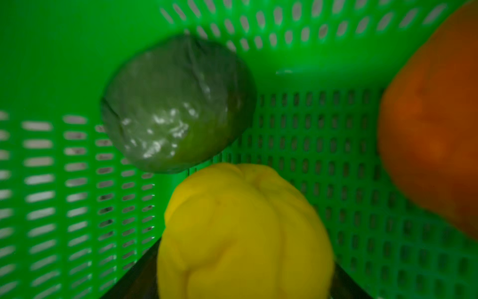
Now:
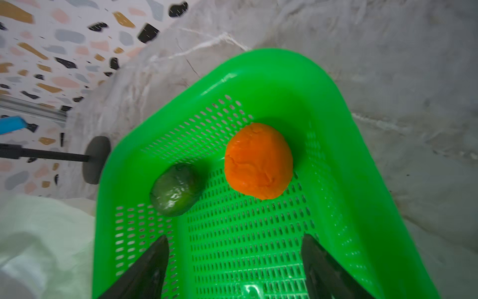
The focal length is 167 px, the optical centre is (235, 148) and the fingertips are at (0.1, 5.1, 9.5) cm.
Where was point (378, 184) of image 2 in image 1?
out of view
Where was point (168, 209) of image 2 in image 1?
[155, 159]
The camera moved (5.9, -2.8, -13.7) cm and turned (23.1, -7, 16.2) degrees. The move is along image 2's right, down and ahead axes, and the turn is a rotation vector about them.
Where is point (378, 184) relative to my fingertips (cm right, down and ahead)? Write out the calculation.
In image 1: out of view, so can't triangulate
Depth by eye: about 7.7 cm
Right of the camera: about 6.6 cm
Down from the camera: about 1.5 cm
From the fingertips = (right, down, depth) - fingertips = (6.6, 1.5, 7.7) - (0.1, 5.1, 9.5) = (6.5, -3.6, -1.8) cm
Between the fingers? no
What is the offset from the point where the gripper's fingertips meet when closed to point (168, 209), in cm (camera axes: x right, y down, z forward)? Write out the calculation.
In image 1: (155, 159)
Lens distortion: small, but non-square pixels can throw off triangulation
Depth by eye: about 20.3 cm
Right of the camera: about -8.1 cm
Down from the camera: about 6.9 cm
From the fingertips = (right, down, depth) - fingertips = (-8.1, 6.9, 20.3) - (0.1, 5.1, 9.5) = (-8.2, 1.8, 10.8) cm
Between the fingers? no
